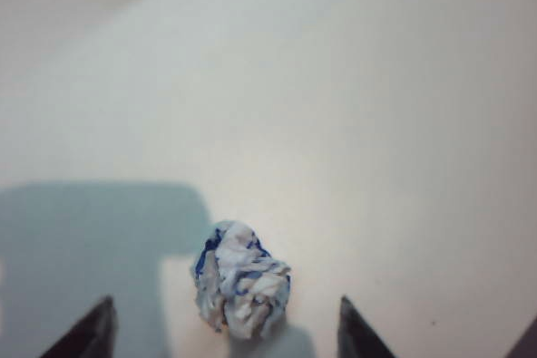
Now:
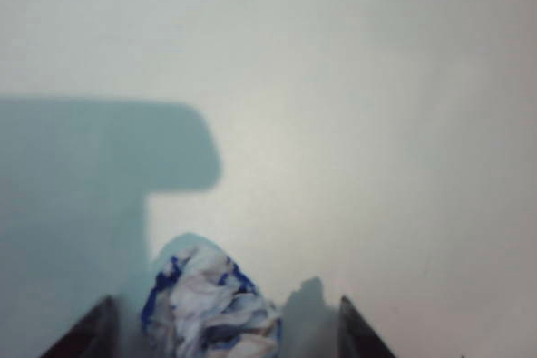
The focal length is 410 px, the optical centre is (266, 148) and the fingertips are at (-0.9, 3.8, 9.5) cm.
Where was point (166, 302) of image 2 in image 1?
[213, 256]
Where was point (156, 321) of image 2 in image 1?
[206, 270]
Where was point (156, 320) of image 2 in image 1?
[206, 269]
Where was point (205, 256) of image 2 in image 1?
[238, 227]
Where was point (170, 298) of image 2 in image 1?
[215, 253]
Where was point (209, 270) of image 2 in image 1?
[241, 236]
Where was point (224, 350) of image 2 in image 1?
[251, 279]
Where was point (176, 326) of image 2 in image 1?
[219, 272]
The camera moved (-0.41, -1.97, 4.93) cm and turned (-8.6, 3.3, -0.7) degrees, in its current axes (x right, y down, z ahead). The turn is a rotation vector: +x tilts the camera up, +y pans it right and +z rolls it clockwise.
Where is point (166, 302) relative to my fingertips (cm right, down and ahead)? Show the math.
Match in image 1: (213, 256)
Lens distortion: small
With the camera's turn undone = (213, 256) rotated by (8.6, -3.3, 0.7) degrees = (190, 192)
Parallax in y = 192 - 302 = -110 px
Pixels from centre = 192 - 148 = 44 px
Depth = (focal length × move down - pixels from centre × move ahead) / parallax = (410 × (-1.97) - 44 × 4.93) / (-110) = (-807.7 - 216.92) / (-110) = -1024.62 / (-110) = 9.3 cm
Right of the camera = (x - centre x) × depth / focal length = (166 - 266) × 9.3 / 410 = -2.3 cm
Down from the camera = (y - centre y) × depth / focal length = (302 - 148) × 9.3 / 410 = 3.5 cm
Offset = (right, down, depth) - fingertips = (-2.3, 3.5, 9.3) - (-0.9, 3.8, 9.5) = (-1.4, -0.3, -0.2) cm
Would the fingertips close on that exact spot? yes
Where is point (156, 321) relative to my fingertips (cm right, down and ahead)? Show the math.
Match in image 1: (206, 270)
Lens distortion: small
With the camera's turn undone = (206, 270) rotated by (8.6, -3.3, 0.7) degrees = (183, 205)
Parallax in y = 205 - 321 = -116 px
Pixels from centre = 205 - 148 = 57 px
Depth = (focal length × move down - pixels from centre × move ahead) / parallax = (410 × (-1.97) - 57 × 4.93) / (-116) = (-807.7 - 281.01) / (-116) = -1088.71 / (-116) = 9.4 cm
Right of the camera = (x - centre x) × depth / focal length = (156 - 266) × 9.4 / 410 = -2.5 cm
Down from the camera = (y - centre y) × depth / focal length = (321 - 148) × 9.4 / 410 = 4.0 cm
Offset = (right, down, depth) - fingertips = (-2.5, 4.0, 9.4) - (-0.9, 3.8, 9.5) = (-1.6, 0.2, -0.1) cm
Would the fingertips close on that exact spot? yes
